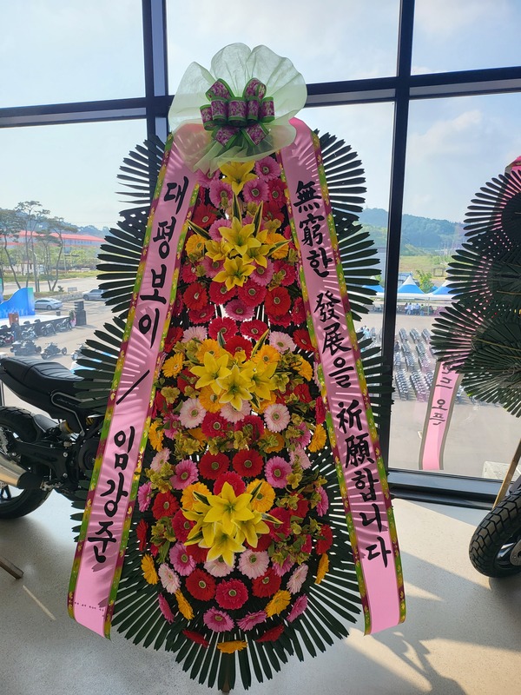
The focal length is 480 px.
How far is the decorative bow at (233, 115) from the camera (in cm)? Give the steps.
Edge pixels: (200, 114), (275, 114)
Physical size ≈ 28.6 cm
Apparent size = 275 − 200 = 75 px
Depth = focal length × physical size / apparent size = 480 × 28.6 / 75 = 183.0 cm
